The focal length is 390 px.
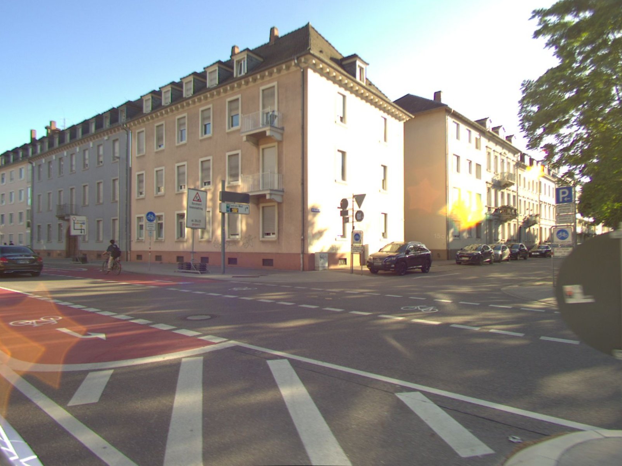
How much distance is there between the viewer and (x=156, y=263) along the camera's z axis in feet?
96.1

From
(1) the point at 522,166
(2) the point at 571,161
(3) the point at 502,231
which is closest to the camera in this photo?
(2) the point at 571,161

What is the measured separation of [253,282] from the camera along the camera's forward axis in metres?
15.2

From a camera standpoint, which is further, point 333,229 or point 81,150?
point 81,150

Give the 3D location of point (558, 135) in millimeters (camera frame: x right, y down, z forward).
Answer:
(12316, -4729, 19496)

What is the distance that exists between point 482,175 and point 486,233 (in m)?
6.01

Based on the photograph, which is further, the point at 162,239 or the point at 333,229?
the point at 162,239

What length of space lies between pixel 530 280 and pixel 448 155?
1943cm

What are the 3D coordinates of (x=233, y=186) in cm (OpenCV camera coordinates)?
(-484, -284, 2423)

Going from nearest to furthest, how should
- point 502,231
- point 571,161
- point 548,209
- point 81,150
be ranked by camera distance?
point 571,161
point 81,150
point 502,231
point 548,209

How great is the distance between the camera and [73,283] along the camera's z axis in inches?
569

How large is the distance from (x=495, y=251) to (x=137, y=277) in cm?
2758

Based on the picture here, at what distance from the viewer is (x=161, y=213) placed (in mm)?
29064

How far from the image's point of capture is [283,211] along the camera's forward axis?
71.1 feet

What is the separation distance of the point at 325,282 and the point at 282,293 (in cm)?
455

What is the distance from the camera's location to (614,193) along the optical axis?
28177 millimetres

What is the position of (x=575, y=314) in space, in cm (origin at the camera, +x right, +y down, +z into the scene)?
(545, 164, 809)

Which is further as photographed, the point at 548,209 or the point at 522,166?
the point at 548,209

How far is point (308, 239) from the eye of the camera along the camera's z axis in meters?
20.6

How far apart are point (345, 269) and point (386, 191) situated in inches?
329

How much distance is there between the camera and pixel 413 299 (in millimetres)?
10239

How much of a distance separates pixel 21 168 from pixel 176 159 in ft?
107

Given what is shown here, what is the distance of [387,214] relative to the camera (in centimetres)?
2823
